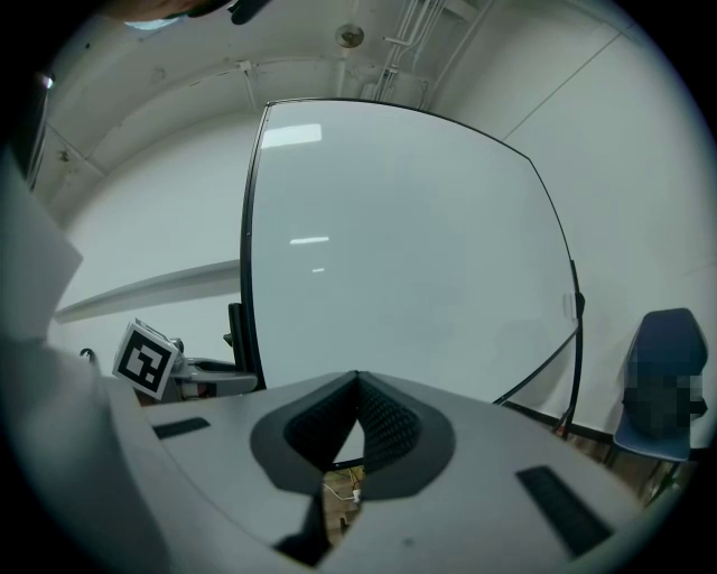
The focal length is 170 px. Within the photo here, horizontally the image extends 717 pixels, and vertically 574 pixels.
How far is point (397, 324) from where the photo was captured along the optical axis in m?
0.27

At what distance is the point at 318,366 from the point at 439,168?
0.50 m

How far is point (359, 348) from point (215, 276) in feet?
3.44

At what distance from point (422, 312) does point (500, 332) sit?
0.22 metres

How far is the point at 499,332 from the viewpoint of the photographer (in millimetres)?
314

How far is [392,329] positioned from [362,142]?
1.277 feet

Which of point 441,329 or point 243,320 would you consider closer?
point 243,320

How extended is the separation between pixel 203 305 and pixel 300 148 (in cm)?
104.1

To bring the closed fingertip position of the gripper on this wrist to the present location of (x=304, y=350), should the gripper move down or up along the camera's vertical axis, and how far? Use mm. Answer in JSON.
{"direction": "down", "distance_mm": 43}

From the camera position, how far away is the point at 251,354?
0.22 meters

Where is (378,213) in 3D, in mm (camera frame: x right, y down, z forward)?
(33, -130, 289)

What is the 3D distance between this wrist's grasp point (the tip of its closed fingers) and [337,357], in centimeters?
15.0

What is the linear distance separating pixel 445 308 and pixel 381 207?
219 millimetres

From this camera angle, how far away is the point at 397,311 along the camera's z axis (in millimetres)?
271

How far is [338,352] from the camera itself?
0.24m

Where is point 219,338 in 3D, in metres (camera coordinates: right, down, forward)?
(-0.808, 0.299, 0.783)

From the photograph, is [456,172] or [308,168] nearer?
[308,168]

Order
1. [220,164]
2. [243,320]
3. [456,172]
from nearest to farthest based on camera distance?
[243,320]
[456,172]
[220,164]

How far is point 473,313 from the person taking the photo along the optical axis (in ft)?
1.00

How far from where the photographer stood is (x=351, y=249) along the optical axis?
0.27 m

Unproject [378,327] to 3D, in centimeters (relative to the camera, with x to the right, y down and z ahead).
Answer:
(2.9, 6.6, 26.1)

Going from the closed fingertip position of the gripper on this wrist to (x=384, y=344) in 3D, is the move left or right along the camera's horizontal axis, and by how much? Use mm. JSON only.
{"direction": "right", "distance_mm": 47}

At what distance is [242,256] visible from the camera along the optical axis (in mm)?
236

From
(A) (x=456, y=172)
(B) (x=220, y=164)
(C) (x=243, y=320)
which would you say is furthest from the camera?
(B) (x=220, y=164)

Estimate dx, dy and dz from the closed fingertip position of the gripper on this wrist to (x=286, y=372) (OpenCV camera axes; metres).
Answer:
(-0.104, 0.077, 0.120)

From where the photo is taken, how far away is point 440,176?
340mm

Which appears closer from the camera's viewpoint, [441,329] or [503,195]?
[441,329]
